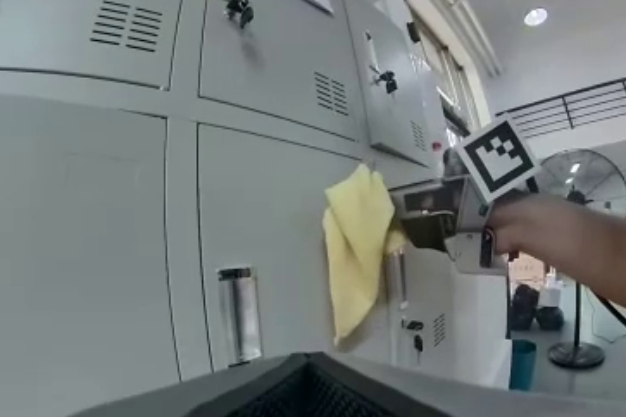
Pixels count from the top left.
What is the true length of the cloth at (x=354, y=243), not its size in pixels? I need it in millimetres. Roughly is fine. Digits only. 171
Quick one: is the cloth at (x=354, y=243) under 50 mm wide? No
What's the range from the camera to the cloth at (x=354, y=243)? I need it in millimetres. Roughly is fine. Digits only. 278
